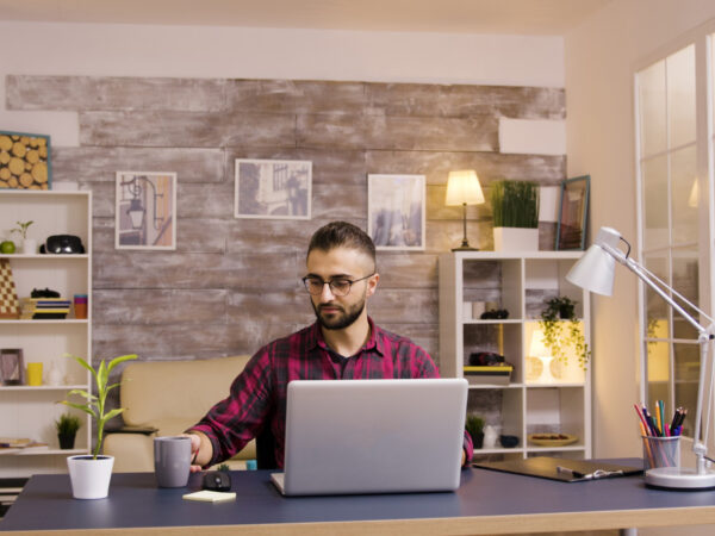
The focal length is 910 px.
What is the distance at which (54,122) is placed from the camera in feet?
17.6

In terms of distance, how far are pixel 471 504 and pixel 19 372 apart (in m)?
3.84

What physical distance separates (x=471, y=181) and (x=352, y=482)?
3701 mm

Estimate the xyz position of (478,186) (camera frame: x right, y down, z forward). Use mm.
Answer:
(727, -491, 5496)

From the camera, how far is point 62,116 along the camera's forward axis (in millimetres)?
5372

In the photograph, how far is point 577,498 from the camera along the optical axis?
203cm

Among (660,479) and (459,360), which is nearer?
(660,479)

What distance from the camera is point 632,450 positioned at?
5036 mm

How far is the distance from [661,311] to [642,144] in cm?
92

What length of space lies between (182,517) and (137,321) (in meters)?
3.69

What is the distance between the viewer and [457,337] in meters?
5.34

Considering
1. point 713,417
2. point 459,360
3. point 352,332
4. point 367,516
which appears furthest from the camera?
point 459,360

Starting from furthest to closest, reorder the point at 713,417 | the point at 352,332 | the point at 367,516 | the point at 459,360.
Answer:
the point at 459,360
the point at 713,417
the point at 352,332
the point at 367,516

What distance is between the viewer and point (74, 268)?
210 inches

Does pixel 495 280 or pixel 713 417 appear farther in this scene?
pixel 495 280

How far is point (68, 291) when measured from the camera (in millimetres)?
5326

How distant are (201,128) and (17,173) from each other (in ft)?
3.58

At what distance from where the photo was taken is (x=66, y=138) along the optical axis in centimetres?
537

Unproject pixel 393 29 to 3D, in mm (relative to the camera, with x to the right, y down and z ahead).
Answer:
(225, -1483, 5668)

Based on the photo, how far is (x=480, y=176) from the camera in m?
5.77

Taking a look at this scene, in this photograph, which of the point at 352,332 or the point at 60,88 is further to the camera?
the point at 60,88

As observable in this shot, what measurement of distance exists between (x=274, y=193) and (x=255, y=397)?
3.04 metres

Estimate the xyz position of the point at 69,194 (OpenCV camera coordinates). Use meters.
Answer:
(-1.63, -0.42, 5.16)
